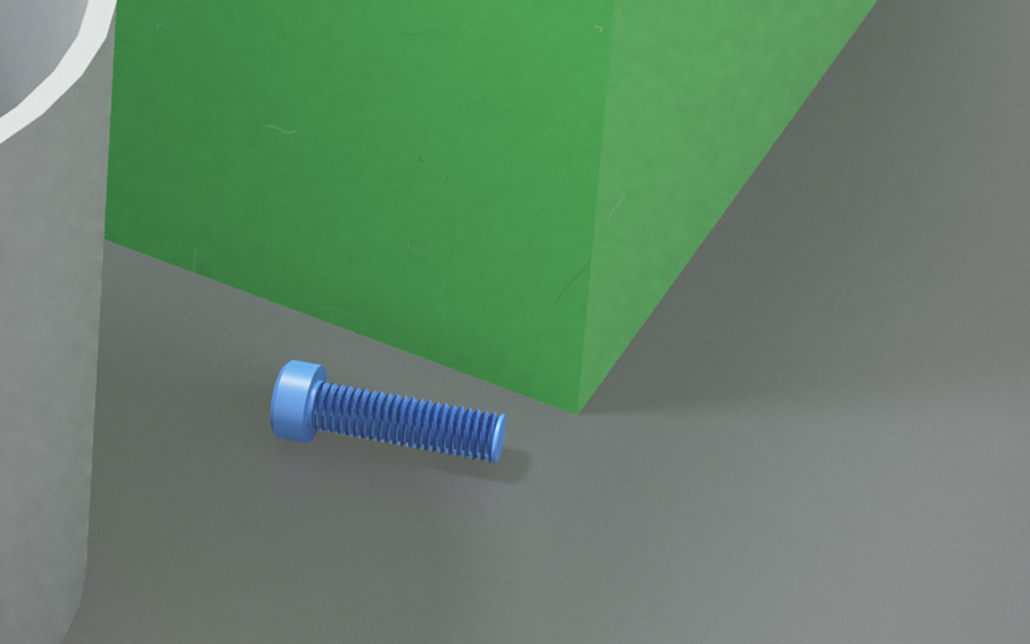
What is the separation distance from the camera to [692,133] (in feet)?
0.94

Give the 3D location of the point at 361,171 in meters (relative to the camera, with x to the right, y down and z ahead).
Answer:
(-0.024, -0.024, 0.270)

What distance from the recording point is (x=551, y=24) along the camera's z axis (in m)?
0.24

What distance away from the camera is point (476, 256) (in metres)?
0.27

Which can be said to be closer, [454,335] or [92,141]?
[92,141]

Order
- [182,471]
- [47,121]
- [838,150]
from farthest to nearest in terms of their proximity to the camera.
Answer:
[838,150] > [182,471] > [47,121]

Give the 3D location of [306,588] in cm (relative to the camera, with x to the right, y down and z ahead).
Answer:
(-3.0, 3.8, 24.8)

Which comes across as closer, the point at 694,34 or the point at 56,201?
the point at 56,201

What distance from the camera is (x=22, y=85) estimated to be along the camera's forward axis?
0.735 feet

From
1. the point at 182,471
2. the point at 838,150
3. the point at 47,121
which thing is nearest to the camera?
the point at 47,121

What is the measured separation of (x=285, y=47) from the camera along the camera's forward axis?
0.863ft

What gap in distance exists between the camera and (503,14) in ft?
0.79

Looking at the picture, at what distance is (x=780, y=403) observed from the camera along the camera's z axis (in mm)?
283

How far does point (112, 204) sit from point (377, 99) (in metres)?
0.07

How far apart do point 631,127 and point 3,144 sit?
110mm

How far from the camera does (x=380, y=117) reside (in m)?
0.26

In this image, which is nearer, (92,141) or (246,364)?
(92,141)

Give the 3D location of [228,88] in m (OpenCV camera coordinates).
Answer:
(-0.046, -0.037, 0.274)

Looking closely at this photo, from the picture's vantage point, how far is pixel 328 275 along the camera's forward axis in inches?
11.32

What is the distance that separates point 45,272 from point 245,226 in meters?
0.10

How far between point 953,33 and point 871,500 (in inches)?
5.98

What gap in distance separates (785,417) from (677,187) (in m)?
0.04
